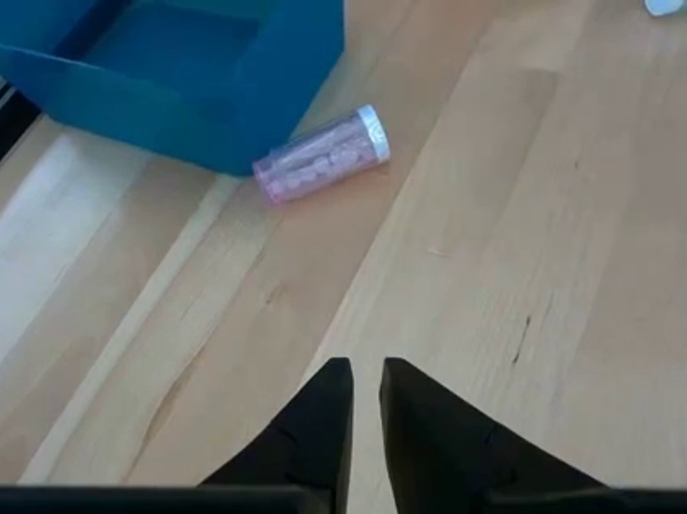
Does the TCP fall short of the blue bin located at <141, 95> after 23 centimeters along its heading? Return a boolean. False
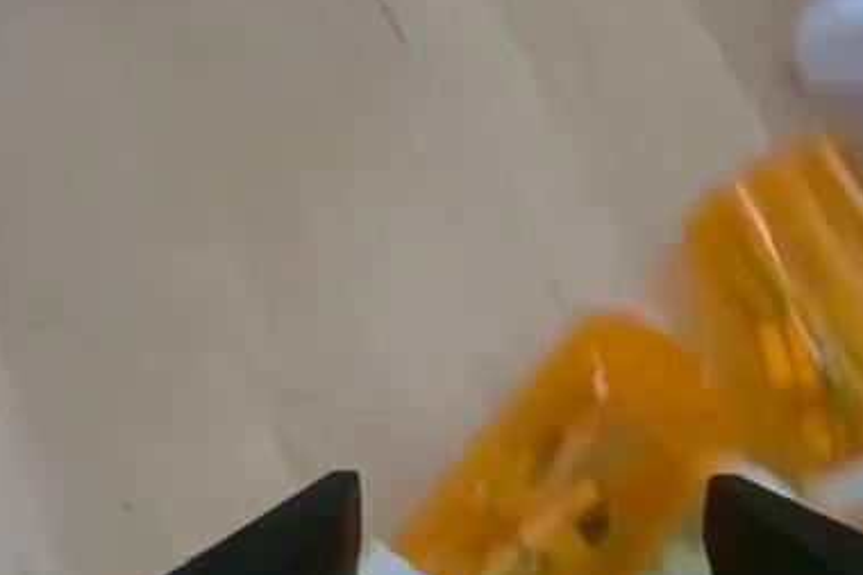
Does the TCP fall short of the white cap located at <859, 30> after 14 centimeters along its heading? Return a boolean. False
